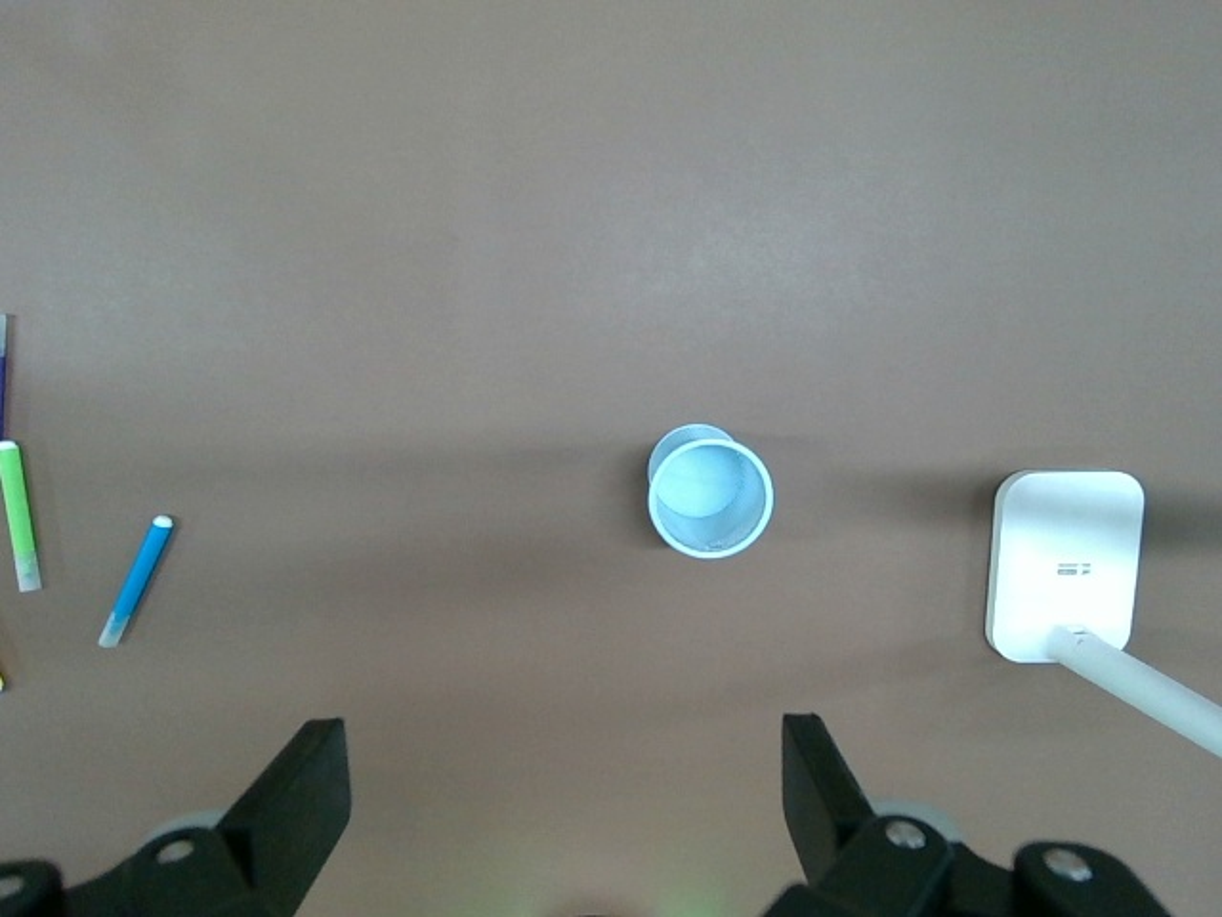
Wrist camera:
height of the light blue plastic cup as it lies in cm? Its top is 9.9 cm up.
